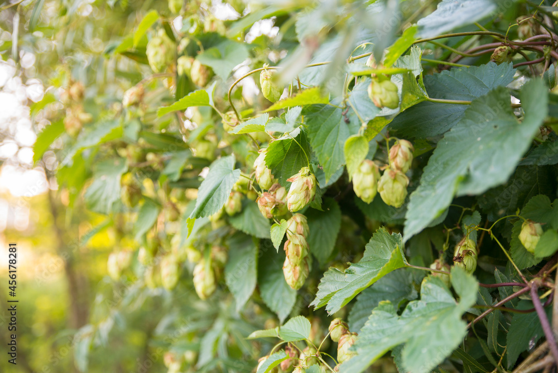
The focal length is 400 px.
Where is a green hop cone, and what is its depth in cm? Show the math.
Position in the image: (366, 181)
Endpoints: (364, 201), (368, 159)
Apparent span = √((368 − 364)² + (201 − 159)²) = 42 px
Actual span ≈ 2.8 cm
Depth = focal length × actual span ÷ apparent span = 400 × 2.8 ÷ 42 = 26.7 cm
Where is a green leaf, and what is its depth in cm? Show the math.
Position in the image: (476, 152)
Endpoints: (404, 230), (544, 85)
Apparent span = √((544 − 404)² + (230 − 85)²) = 202 px
Actual span ≈ 12.3 cm
Depth = focal length × actual span ÷ apparent span = 400 × 12.3 ÷ 202 = 24.4 cm
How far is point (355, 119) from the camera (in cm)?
30.1
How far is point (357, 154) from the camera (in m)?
0.271
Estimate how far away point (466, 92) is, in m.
0.342
